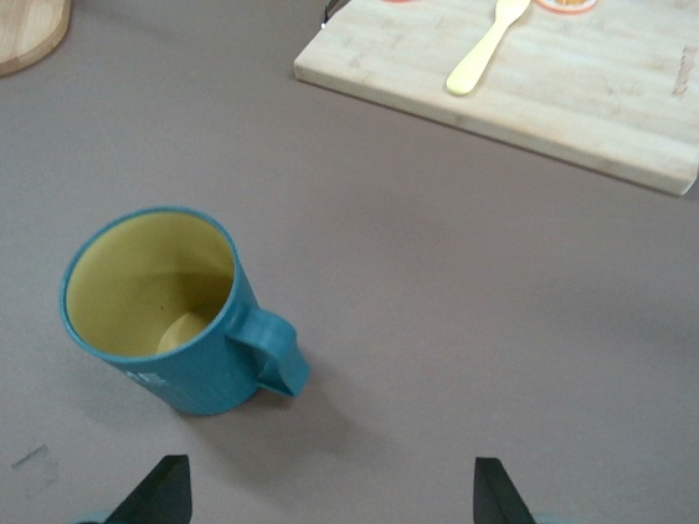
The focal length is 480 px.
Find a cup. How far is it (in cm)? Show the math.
Location: (158, 301)
Edges: (108, 225), (233, 406)
Size in pixels = √((233 - 108)² + (406 - 225)²) = 220 px
True size ≈ 11.7 cm
Distance = focal length × true size / size in pixels = 480 × 11.7 / 220 = 25.5 cm
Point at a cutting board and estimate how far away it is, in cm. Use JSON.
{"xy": [602, 90], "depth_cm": 38.5}
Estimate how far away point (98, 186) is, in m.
0.375
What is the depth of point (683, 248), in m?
0.331
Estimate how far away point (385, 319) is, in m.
0.311
